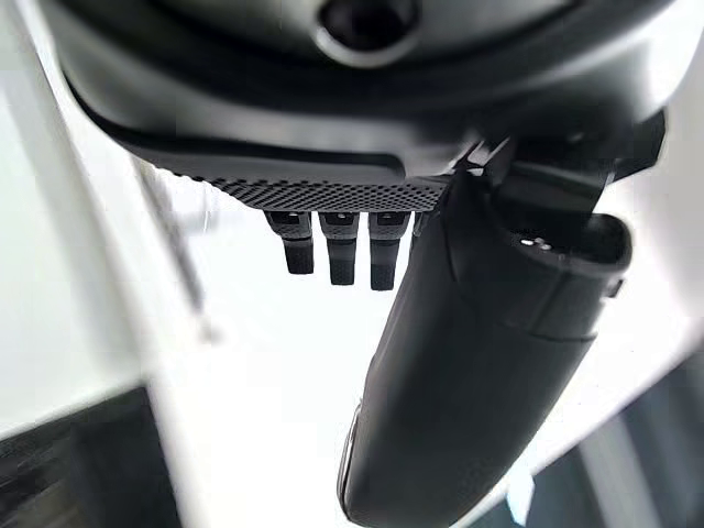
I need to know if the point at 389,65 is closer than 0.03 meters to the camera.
No
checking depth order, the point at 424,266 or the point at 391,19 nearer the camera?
The point at 391,19
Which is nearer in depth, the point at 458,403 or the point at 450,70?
The point at 450,70
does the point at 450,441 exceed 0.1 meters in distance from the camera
No
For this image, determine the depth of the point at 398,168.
About 0.062 meters
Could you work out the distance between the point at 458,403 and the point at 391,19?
About 0.068 meters
